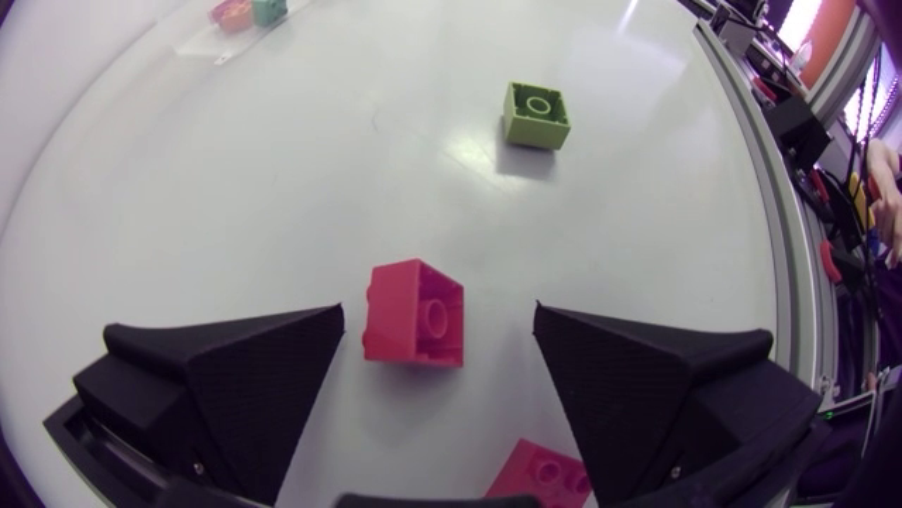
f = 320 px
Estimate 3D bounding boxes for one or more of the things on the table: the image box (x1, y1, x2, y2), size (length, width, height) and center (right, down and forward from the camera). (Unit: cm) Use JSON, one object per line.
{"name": "pink toy block", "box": [362, 260, 464, 367], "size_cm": [3.1, 2.9, 3.8], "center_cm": [-1.1, 2.4, 10.7]}

